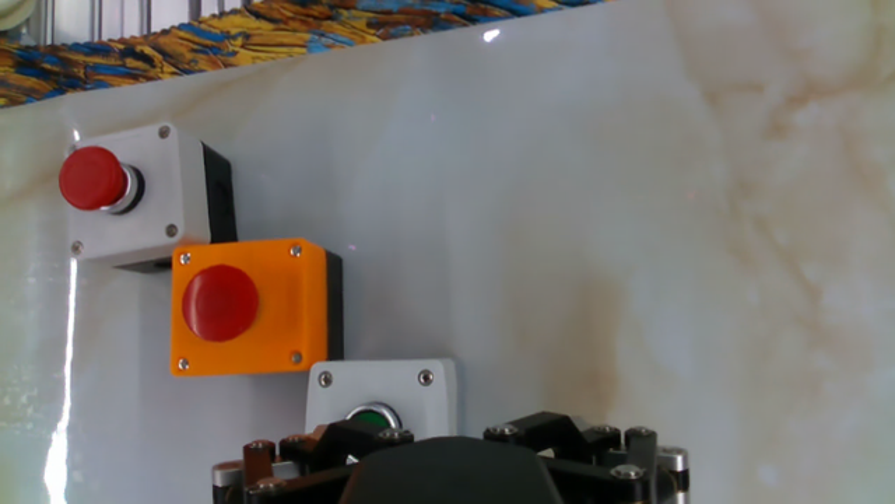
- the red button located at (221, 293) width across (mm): 40
